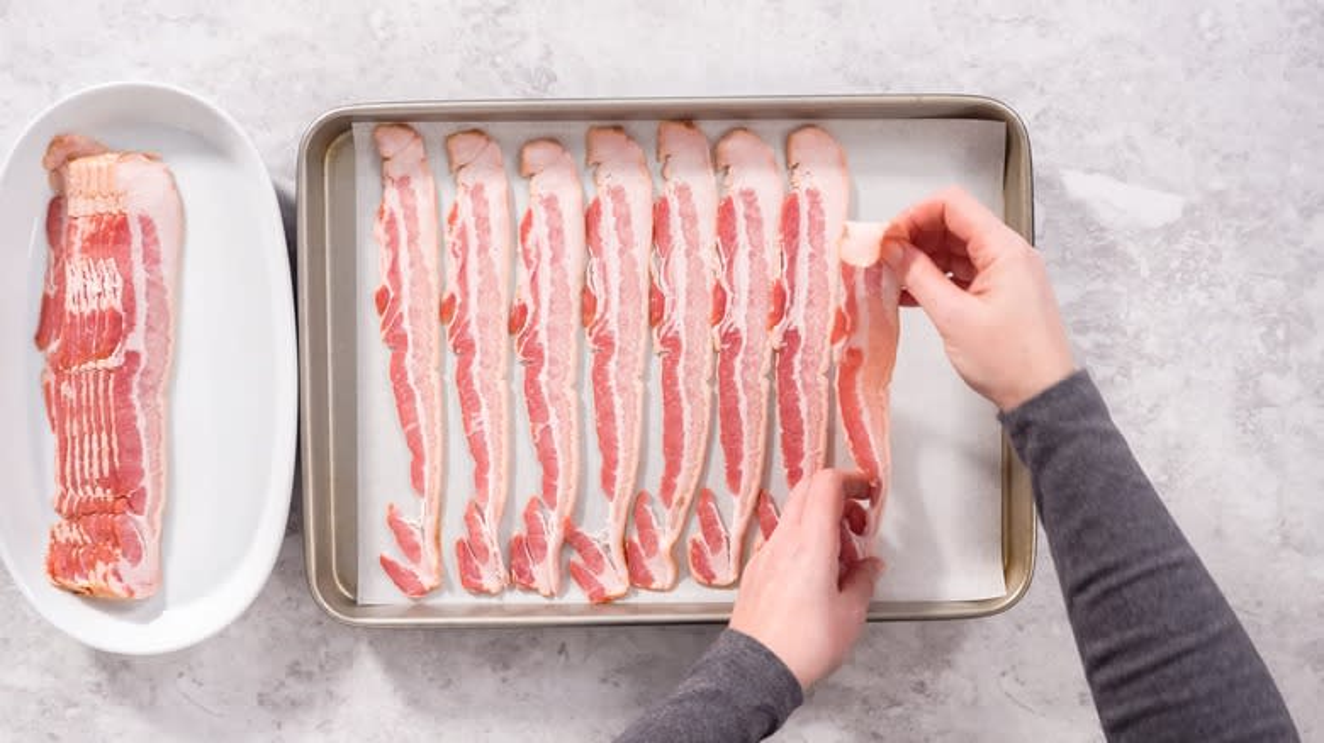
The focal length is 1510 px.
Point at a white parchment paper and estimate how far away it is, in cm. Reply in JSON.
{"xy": [924, 384], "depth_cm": 95.5}
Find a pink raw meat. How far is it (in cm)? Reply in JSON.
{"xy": [617, 345], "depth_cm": 95.6}
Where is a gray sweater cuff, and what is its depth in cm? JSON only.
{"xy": [1054, 406], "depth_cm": 80.1}
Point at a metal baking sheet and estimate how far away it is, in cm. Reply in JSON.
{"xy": [345, 351], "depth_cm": 96.1}
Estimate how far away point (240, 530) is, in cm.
96.3
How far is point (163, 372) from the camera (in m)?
0.960
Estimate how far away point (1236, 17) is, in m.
0.979
